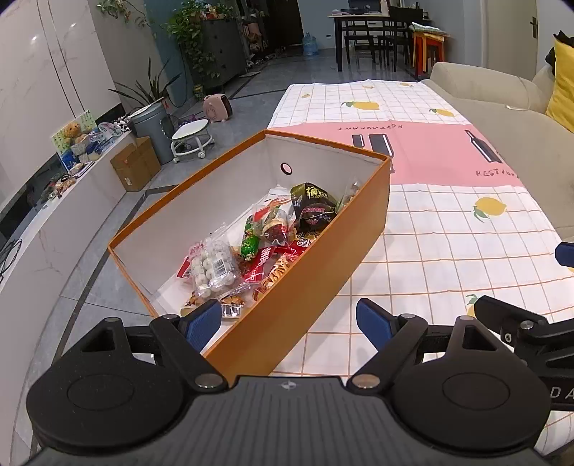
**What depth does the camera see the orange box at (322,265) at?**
24.7 centimetres or so.

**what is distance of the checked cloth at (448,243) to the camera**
Close to 33.5 centimetres.

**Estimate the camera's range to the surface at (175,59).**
219.1 centimetres or so.

